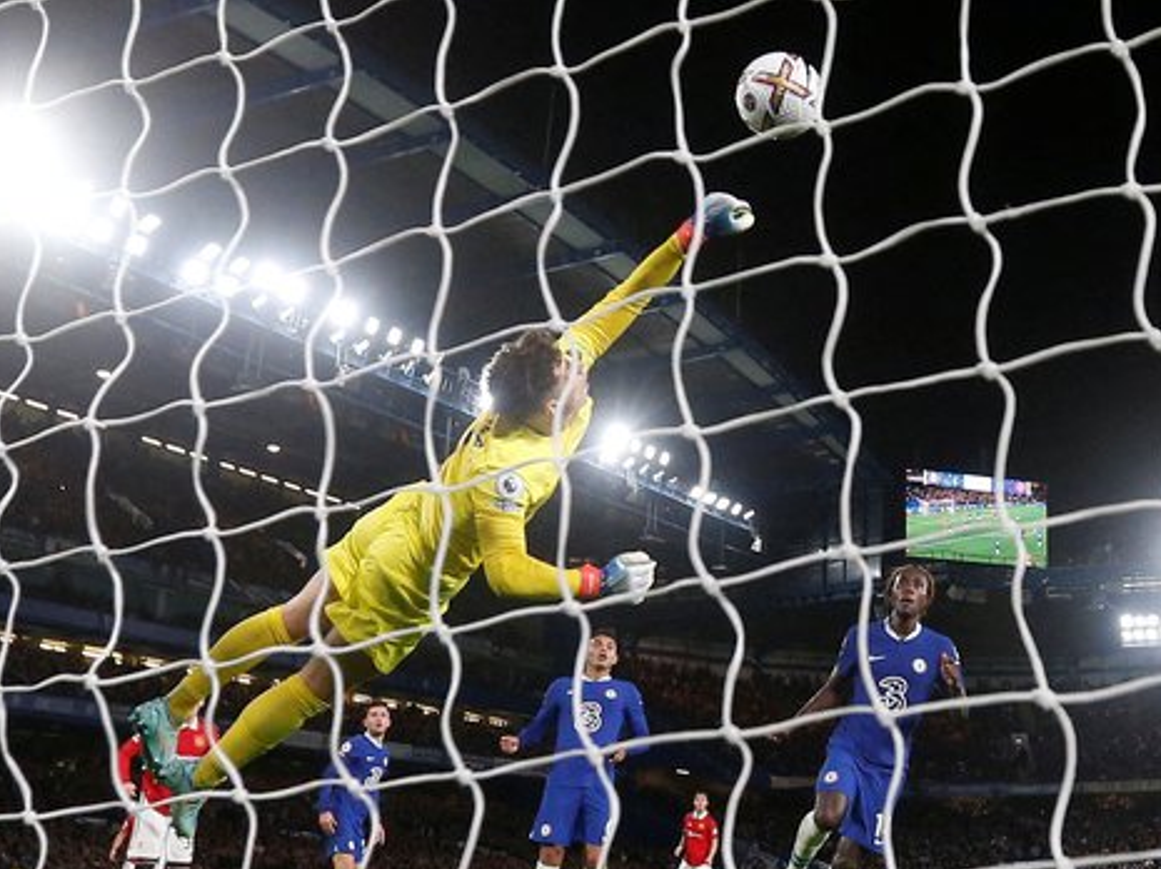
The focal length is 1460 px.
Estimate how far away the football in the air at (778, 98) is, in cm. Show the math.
Edges: (734, 93), (821, 93)
True size ≈ 24.2 cm
Size in pixels = 821 - 734 = 87 px
Distance = focal length · true size / size in pixels = 1460 · 24.2 / 87 = 406.1 cm
